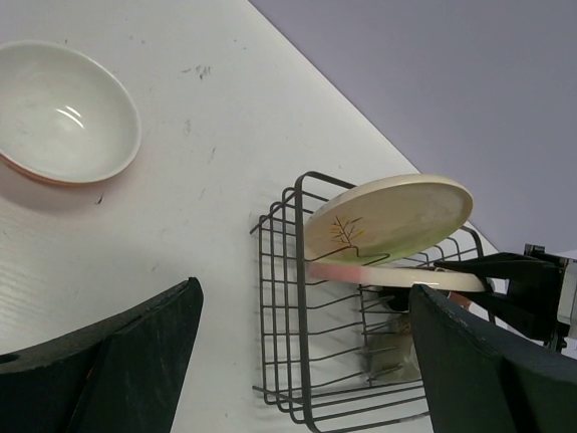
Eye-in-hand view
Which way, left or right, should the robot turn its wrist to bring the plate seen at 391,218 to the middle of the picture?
Right.
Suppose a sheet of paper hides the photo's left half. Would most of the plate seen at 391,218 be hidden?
No.
